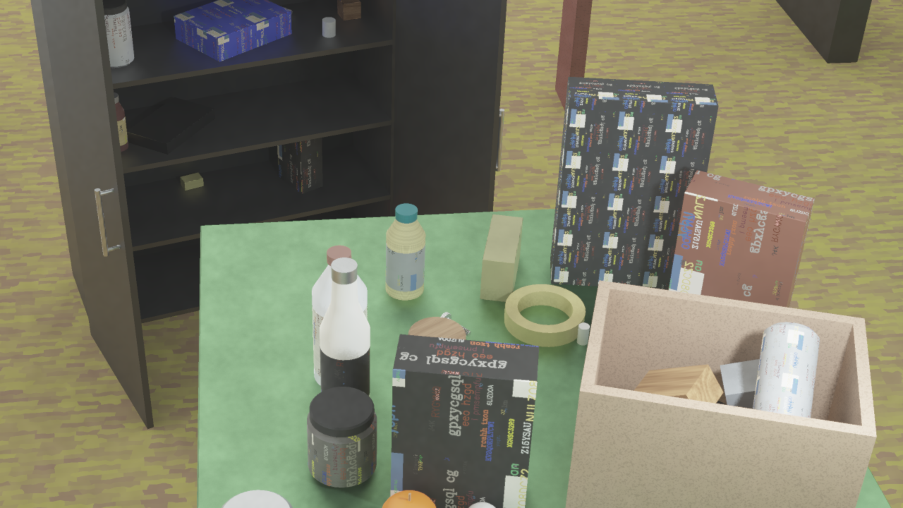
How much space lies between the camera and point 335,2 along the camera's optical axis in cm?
311.5

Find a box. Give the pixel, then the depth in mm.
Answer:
(739, 240), 1690 mm

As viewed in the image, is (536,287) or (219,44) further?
(219,44)

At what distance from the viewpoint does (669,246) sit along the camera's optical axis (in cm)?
185.8

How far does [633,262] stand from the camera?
1.88 meters

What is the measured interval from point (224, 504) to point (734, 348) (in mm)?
607

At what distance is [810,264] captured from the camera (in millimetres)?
3409

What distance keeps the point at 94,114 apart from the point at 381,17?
2.579 ft

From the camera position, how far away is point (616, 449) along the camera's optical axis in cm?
141.2

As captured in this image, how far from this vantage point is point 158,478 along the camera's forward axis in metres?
2.69

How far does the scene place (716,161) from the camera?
3.81m

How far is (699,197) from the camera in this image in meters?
1.68

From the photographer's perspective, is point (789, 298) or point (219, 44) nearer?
point (789, 298)

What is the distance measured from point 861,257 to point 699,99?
1865mm

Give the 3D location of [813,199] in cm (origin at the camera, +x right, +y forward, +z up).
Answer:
(45.7, 168.2, 6.9)

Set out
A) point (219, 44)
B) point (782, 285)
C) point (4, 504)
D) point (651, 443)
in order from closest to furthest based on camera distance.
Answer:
point (651, 443)
point (782, 285)
point (4, 504)
point (219, 44)

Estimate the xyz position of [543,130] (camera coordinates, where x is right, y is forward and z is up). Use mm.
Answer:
(272, 3923, 363)

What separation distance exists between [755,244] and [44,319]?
1.95 metres
